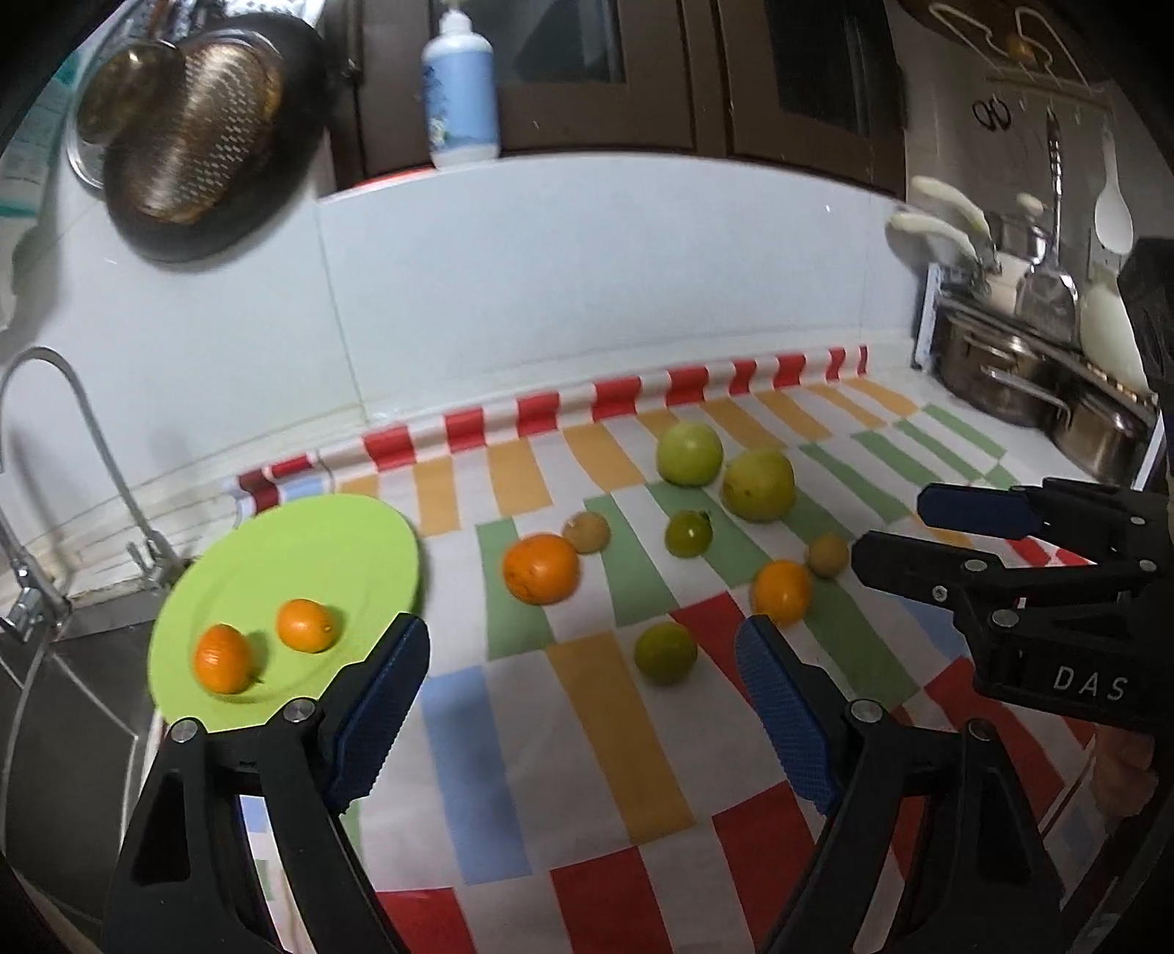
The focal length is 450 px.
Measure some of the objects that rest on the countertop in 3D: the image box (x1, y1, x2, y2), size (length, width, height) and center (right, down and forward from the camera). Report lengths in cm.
1. green lime: [634, 622, 698, 686]; [2.8, 2.2, 2.2]; [3.7, 8.5, 19.7] cm
2. green lime: [665, 511, 713, 558]; [2.7, 1.9, 2.3]; [6.1, 3.7, 26.4] cm

